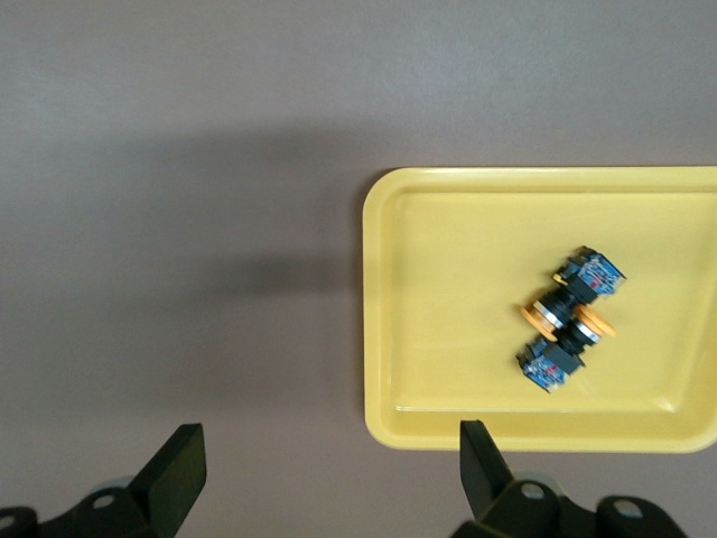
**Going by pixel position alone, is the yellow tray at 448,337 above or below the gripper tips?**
In the photo, the yellow tray at 448,337 is above the gripper tips.

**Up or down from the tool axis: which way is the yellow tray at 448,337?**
Shift down.

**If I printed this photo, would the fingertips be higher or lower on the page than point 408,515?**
In the photo, the fingertips appear higher than point 408,515.

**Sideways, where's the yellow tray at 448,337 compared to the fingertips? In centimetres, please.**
Approximately 9 cm to the right.

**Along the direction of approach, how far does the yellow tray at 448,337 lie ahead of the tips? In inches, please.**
That'd be 9 in.

